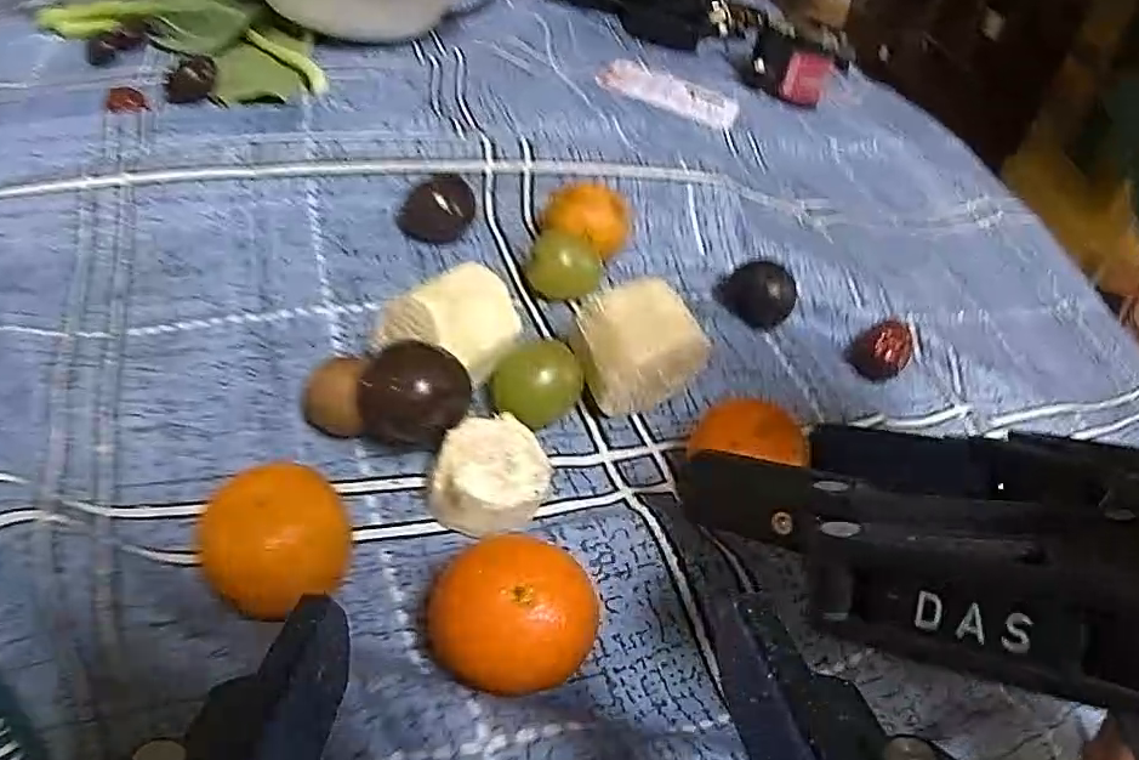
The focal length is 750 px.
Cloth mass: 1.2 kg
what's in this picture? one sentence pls A dark gripper with DAS lettering is over a blue patterned cloth scattered with oranges, green and dark round items, and pale chunky pieces, with some green leaves at the back.
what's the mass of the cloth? 1.2 kg
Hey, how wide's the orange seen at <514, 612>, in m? 0.036m
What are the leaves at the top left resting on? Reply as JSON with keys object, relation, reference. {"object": "green leaves", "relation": "on", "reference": "blue cloth"}
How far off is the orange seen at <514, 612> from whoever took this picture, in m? 0.147m
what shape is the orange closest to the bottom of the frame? It's round, roughly a sphere.
